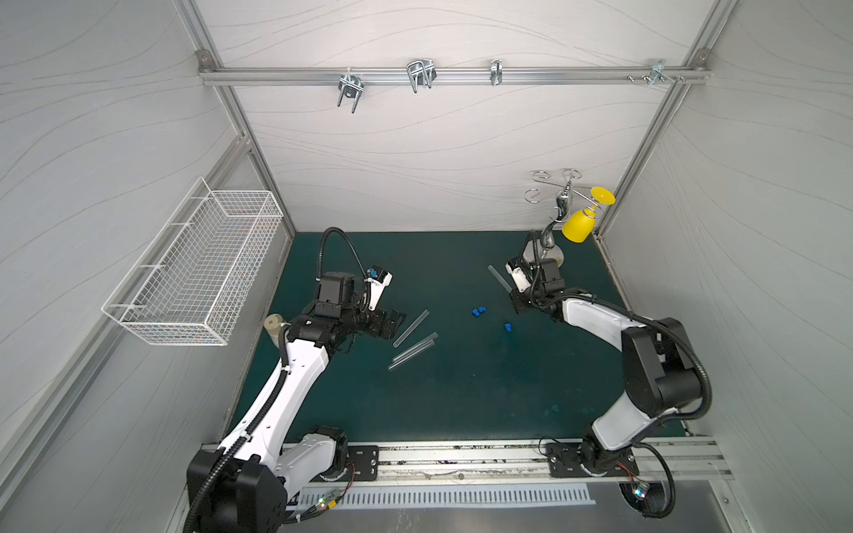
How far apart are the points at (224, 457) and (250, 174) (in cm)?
84.5
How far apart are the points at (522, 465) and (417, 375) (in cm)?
32.9
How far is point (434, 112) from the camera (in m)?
0.910
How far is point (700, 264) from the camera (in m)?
0.822
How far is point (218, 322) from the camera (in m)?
0.580
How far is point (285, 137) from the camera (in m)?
0.975
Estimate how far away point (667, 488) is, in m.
0.717
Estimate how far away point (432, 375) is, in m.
0.892
